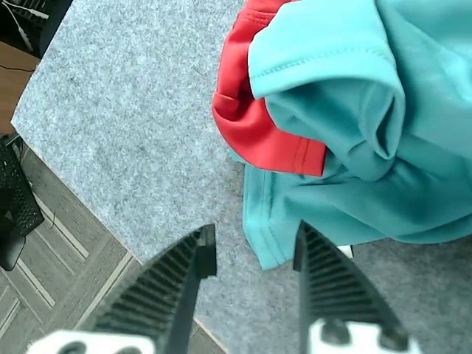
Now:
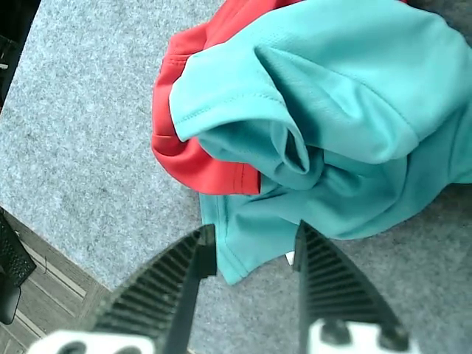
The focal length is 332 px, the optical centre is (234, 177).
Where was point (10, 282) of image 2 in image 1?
[17, 231]
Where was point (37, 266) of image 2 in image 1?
[45, 220]
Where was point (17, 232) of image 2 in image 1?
[30, 183]
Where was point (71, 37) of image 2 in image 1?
out of view
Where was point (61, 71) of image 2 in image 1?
[116, 17]
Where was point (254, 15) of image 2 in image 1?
out of view
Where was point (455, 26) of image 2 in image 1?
out of view
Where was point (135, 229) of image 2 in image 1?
[168, 195]
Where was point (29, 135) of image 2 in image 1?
[72, 79]
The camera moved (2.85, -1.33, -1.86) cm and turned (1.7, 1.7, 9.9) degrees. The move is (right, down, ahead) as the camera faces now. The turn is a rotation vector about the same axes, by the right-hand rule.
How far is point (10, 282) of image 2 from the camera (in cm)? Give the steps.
Same point in image 1: (17, 231)
Lens distortion: small
With the camera's turn undone = (17, 231) rotated by (-1.7, -1.7, -9.9) degrees = (15, 281)
Disparity in x = 15 - 10 = 5 px, too small to triangulate
Estimated depth ≈ 126.2 cm
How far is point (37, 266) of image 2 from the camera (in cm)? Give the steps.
Same point in image 1: (45, 220)
Lens distortion: small
With the camera's turn undone = (45, 220) rotated by (-1.7, -1.7, -9.9) degrees = (42, 264)
Disparity in x = 42 - 37 = 5 px, too small to triangulate
Estimated depth ≈ 125.7 cm
